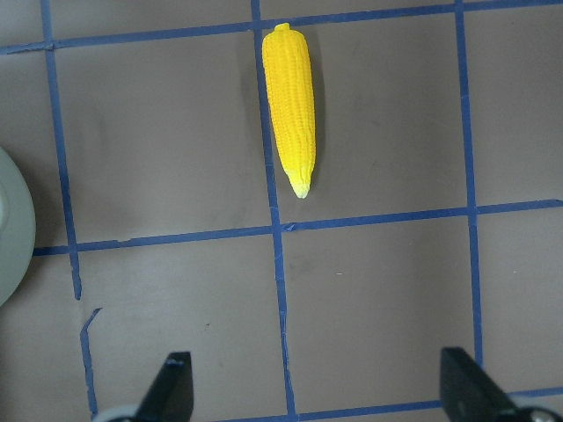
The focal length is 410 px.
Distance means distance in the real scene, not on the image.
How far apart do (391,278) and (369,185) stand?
0.115 meters

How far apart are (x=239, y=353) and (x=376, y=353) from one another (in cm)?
16.9

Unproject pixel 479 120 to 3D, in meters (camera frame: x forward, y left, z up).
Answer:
(0.483, -0.232, 0.107)

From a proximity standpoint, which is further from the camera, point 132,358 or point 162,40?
point 132,358

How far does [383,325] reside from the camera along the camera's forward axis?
50.1cm

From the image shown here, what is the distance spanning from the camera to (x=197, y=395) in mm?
506

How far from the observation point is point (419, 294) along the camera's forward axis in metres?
0.498

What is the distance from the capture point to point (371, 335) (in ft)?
1.646

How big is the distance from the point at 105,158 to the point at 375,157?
31.8 cm

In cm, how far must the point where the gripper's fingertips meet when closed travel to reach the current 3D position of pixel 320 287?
34.0

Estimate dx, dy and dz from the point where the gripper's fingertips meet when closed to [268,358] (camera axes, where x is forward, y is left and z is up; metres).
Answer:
(0.342, 0.030, -0.123)

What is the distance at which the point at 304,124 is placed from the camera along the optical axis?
443mm

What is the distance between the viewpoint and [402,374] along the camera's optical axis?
0.506m

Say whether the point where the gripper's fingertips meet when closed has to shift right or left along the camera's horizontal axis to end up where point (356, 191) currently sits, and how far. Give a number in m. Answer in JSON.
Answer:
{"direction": "right", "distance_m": 0.076}

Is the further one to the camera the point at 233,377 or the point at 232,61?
the point at 233,377

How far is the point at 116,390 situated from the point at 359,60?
496mm

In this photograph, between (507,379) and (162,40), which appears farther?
(507,379)

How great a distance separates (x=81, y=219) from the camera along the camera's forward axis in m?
0.486

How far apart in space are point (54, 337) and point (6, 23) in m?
0.374

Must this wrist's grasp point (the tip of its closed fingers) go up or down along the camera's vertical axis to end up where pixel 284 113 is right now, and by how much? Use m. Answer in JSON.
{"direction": "up", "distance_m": 0.163}

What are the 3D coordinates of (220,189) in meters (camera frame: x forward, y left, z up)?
(0.485, 0.075, 0.026)

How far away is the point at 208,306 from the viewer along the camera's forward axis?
0.497 metres

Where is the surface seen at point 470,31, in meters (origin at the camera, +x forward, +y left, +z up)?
(0.474, -0.217, 0.209)

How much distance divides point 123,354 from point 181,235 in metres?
0.165

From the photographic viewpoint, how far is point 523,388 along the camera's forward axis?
0.509 meters
